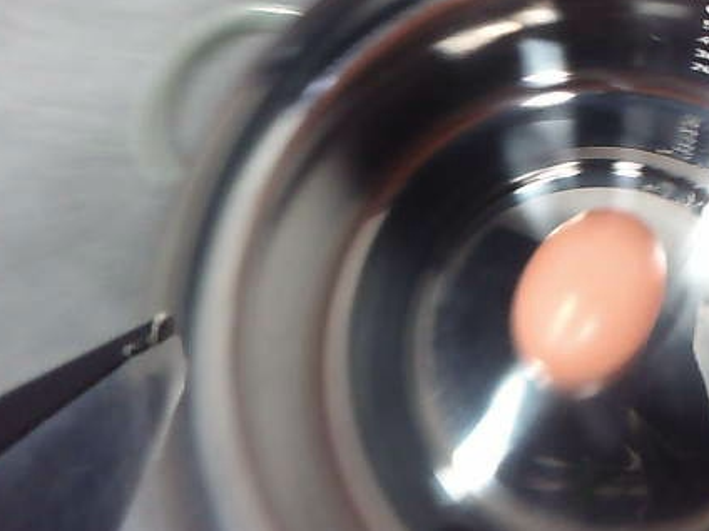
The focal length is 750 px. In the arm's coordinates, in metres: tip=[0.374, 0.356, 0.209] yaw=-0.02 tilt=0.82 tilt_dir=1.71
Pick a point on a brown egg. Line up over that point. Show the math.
Brown egg: pixel (591, 284)
Spot straight below the gripper: (512, 443)
Offset right in the image ≈ 0.029 m
Offset up in the image ≈ 0.037 m
Image right, in the arm's axes = (cos(yaw), sin(yaw)) = (cos(-0.02), sin(-0.02)) = (1.000, -0.020)
Image up, in the arm's axes = (-sin(yaw), cos(yaw)) = (0.020, 1.000)
Move = offset right × image right + offset up × image up = 0.029 × (1.000, -0.020) + 0.037 × (0.020, 1.000) = (0.030, 0.036) m
Goal = tip + move = (0.374, 0.356) + (0.030, 0.036) = (0.404, 0.392) m
Length of the move = √(0.030² + 0.036²) = 0.047 m
Lined up before the move (within 0.02 m)? 0.047 ≥ 0.02, so no
